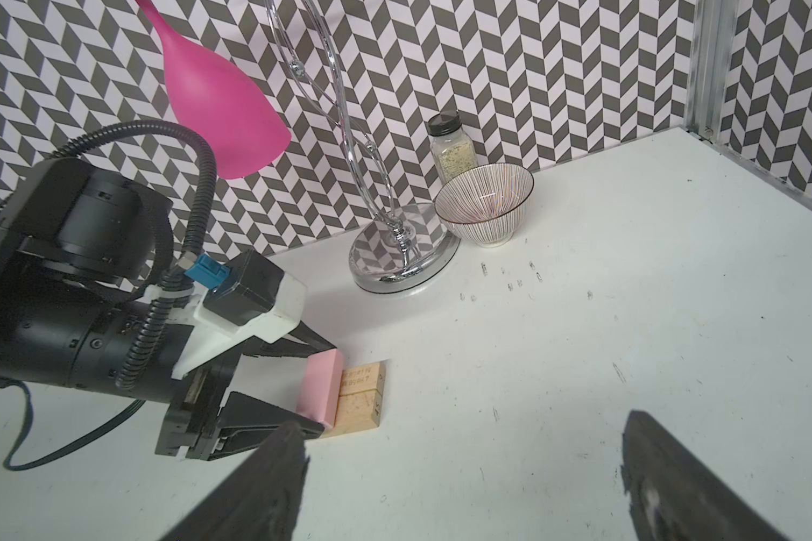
In terms of real-world dimensions, which object is larger, the striped bowl at x=481, y=201 or the small jar?
Answer:
the striped bowl
Direction check: does moving the striped bowl at x=481, y=201 to the pink bar mean going left or right in the image?
Answer:
left
Which way does the pink bar have to go in the picture to reach the striped bowl at x=481, y=201? Up or down?
Answer:
up
When the pink bar is moved to the small jar, does it go right or left in the photo?
Answer:
right
